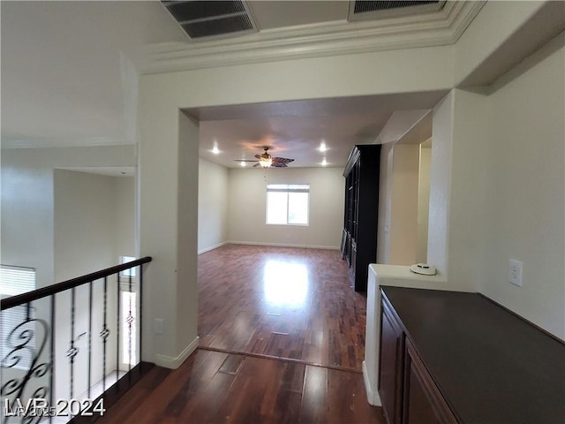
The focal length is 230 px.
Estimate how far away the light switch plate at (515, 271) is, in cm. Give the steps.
Edges: (516, 259), (515, 285)
Physical size: about 14.0 cm
Size in pixels = sqrt((516 - 515)^2 + (285 - 259)^2) = 26 px
Distance = focal length * physical size / size in pixels = 230 * 14.0 / 26 = 123.8 cm
